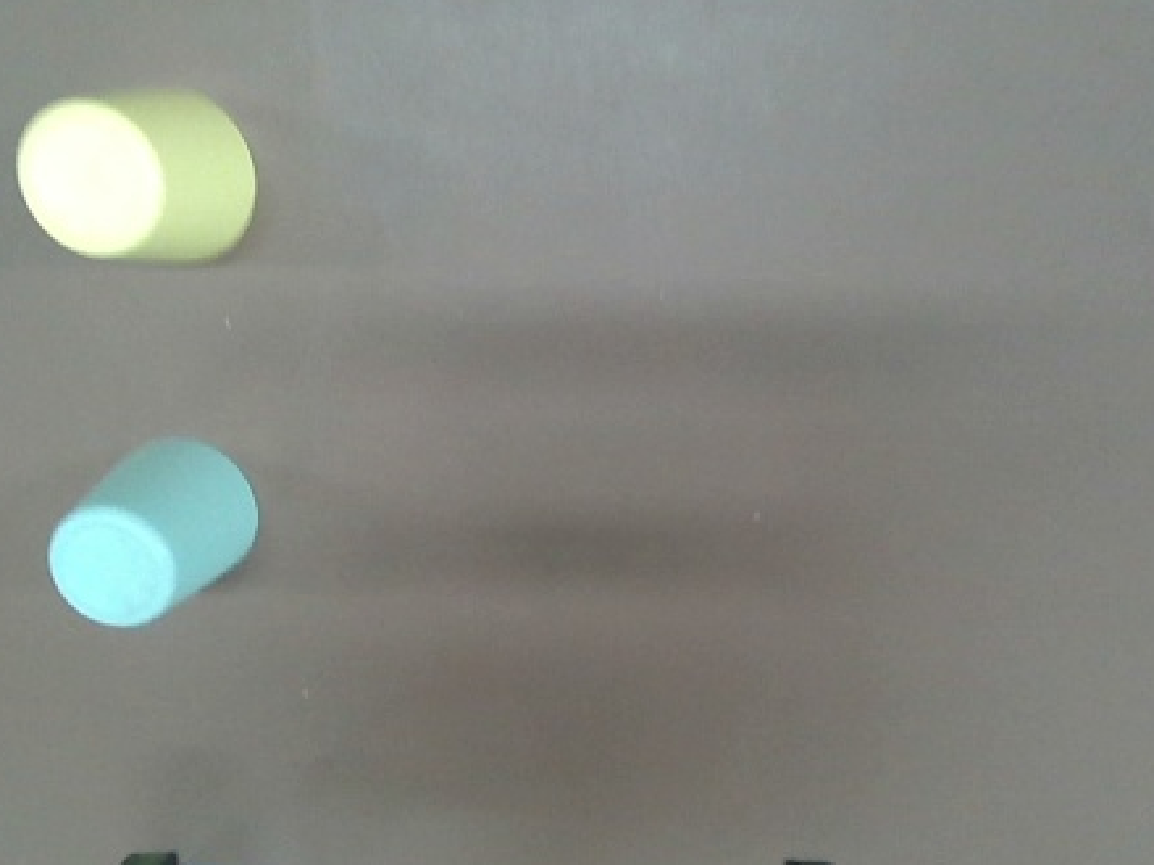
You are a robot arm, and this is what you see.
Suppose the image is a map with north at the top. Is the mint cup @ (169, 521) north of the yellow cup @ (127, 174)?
no
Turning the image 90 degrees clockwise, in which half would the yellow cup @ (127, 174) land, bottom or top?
top
